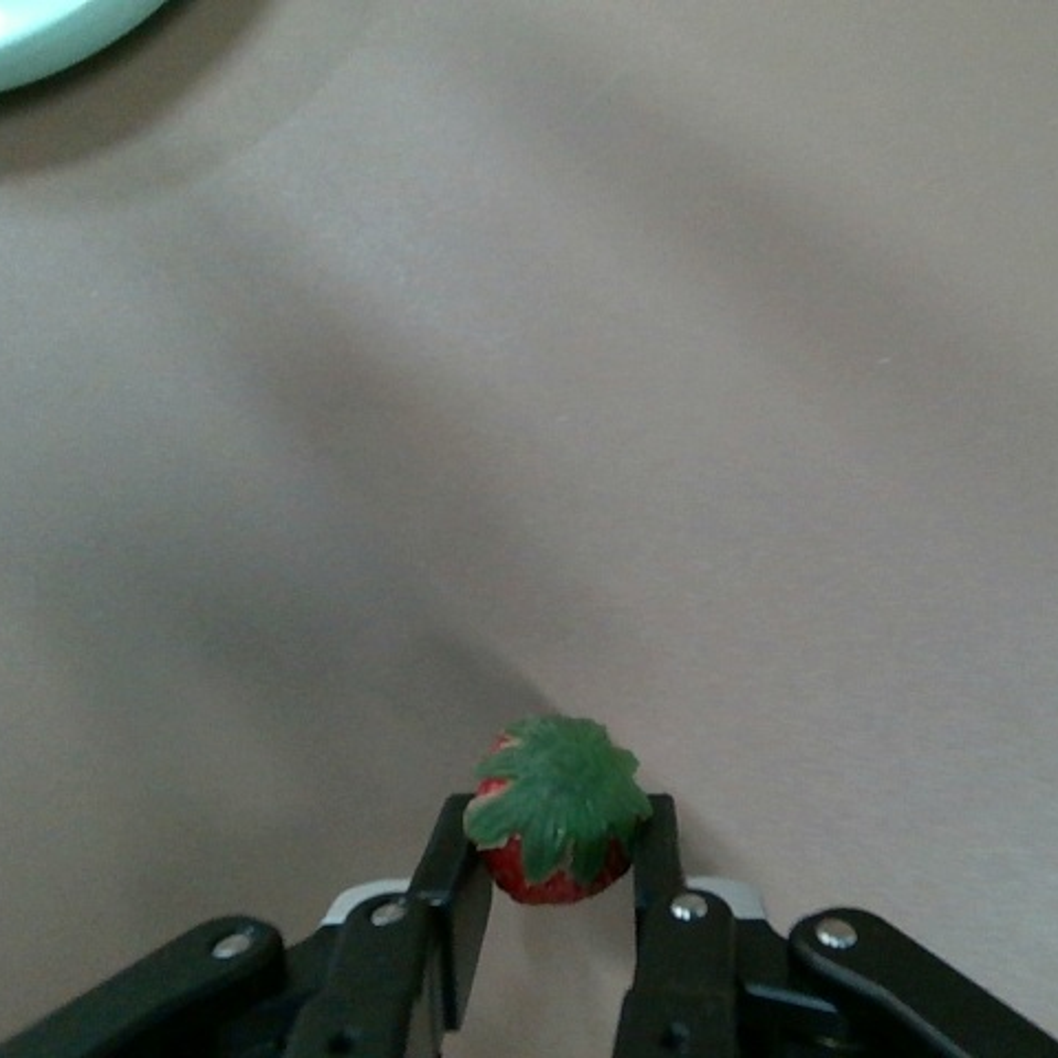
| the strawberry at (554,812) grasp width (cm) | 3.0 |
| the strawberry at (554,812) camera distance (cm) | 13.8 |
